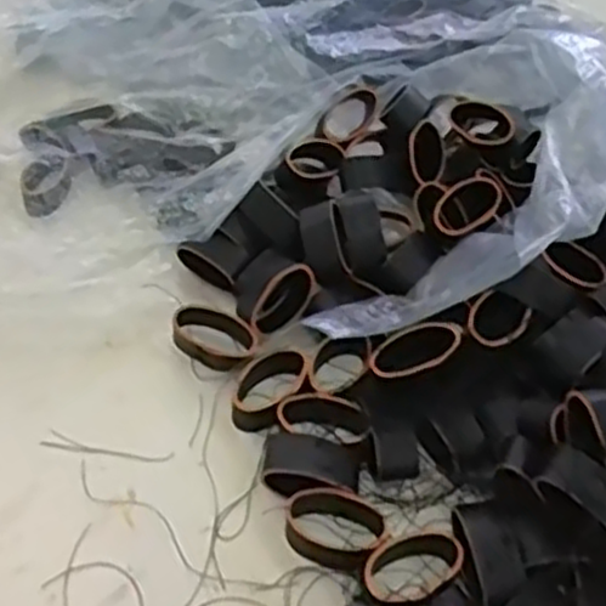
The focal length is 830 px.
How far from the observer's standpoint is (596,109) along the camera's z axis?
1.266ft

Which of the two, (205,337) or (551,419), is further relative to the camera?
(205,337)

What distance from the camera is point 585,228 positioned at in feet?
1.193

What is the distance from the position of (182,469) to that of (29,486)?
62 millimetres

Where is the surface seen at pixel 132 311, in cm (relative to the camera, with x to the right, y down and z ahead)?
(-8.4, 0.3, 41.9)

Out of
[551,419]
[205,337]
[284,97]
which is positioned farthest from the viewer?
[284,97]

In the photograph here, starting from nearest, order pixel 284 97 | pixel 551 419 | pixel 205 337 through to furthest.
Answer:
pixel 551 419 < pixel 205 337 < pixel 284 97

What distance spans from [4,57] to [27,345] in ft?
0.602

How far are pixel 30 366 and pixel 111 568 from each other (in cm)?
10.6

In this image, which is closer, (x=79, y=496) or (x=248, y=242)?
(x=79, y=496)

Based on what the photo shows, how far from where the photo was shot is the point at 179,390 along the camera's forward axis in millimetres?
395

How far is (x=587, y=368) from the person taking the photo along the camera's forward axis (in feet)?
1.173

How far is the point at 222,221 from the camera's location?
415 mm

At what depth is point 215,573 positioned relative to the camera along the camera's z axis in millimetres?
344

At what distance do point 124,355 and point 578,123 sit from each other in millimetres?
242

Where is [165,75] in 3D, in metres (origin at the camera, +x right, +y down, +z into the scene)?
(-0.084, -0.139, 0.494)

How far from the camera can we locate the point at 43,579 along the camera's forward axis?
334mm

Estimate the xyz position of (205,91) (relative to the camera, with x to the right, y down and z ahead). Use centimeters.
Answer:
(-5.8, -12.5, 48.0)

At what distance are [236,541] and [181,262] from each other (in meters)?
0.140

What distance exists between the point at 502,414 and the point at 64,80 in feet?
1.068

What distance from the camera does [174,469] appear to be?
14.45 inches

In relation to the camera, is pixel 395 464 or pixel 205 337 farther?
pixel 205 337

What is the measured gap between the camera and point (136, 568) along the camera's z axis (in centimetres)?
34.1
